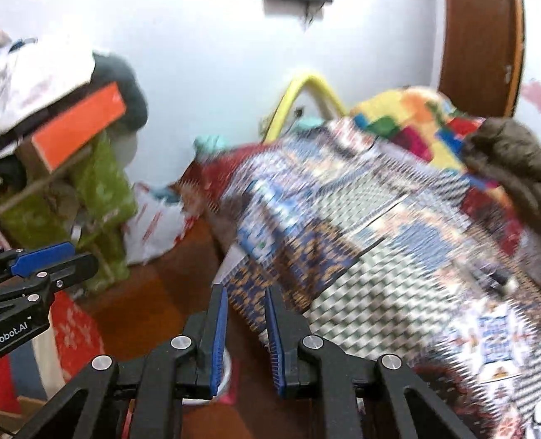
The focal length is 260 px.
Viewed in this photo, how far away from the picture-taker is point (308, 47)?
1.217 m

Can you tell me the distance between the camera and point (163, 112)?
1.015m

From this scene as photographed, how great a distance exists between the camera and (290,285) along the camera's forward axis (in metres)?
0.455

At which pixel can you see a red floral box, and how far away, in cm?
(76, 330), 53.6 cm

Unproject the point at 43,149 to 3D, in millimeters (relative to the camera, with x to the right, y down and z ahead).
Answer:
(-449, -151, 353)

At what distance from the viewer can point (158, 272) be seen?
0.944m

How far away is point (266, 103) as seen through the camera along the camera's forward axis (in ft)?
4.244

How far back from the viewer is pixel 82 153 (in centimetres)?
49.8

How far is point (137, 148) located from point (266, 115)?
70.5 cm

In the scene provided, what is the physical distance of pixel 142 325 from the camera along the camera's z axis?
773 mm

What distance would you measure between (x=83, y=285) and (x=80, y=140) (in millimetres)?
651

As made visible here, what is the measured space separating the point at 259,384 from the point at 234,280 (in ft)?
1.339

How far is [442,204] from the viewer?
1.700 ft

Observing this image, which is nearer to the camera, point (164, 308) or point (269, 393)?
point (269, 393)

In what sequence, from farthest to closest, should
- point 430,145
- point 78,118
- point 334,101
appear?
point 334,101
point 430,145
point 78,118

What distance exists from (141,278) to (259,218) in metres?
0.705

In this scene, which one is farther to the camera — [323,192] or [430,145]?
[430,145]

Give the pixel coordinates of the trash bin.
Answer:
(226, 367)

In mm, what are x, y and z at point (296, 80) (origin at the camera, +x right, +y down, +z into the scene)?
(160, -766, 1271)
